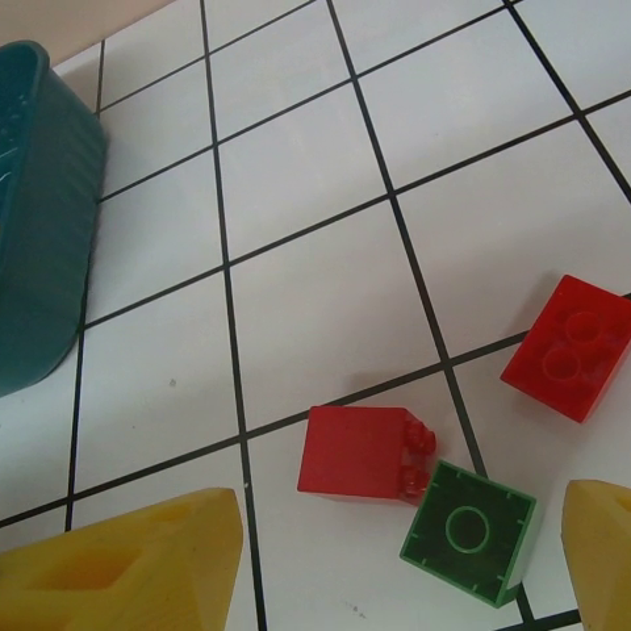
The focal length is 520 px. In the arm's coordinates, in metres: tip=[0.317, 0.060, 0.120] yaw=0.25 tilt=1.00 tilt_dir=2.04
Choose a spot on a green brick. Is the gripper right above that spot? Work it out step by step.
Green brick: pixel (469, 530)
Going straight down, the gripper lands at: (477, 547)
Offset right in the picture ≈ -0.002 m
Offset up in the picture ≈ 0.005 m
Picture right, in the arm's axes = (cos(yaw), sin(yaw)) = (cos(0.25), sin(0.25)) = (0.969, 0.247)
Picture up, in the arm's axes = (-sin(yaw), cos(yaw)) = (-0.247, 0.969)
Move = offset right * picture right + offset up * picture up = -0.002 * (0.969, 0.247) + 0.005 * (-0.247, 0.969) = (-0.003, 0.004) m
Goal = tip + move = (0.317, 0.060) + (-0.003, 0.004) = (0.314, 0.064) m
Distance to move = sqrt((-0.003)^2 + 0.004^2) = 0.005 m
Lined up (within 0.02 m)? 0.005 < 0.02, so yes
